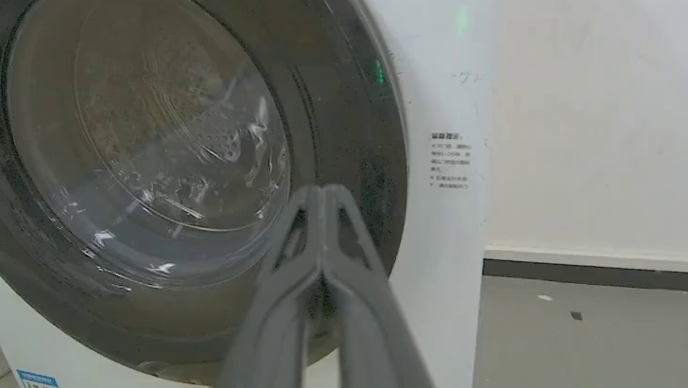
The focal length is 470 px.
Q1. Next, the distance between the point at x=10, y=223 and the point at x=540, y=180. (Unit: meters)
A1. About 0.837 m, straight-line.

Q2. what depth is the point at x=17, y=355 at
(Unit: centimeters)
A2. Roughly 61.1 cm.

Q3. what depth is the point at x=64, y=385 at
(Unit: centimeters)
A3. It's 61.8 cm away.

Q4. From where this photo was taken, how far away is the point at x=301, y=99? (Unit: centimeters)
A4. Somewhere near 33.9 cm.

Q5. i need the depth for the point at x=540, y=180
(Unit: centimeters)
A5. Depth: 88.8 cm.

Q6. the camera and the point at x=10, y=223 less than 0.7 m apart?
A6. Yes

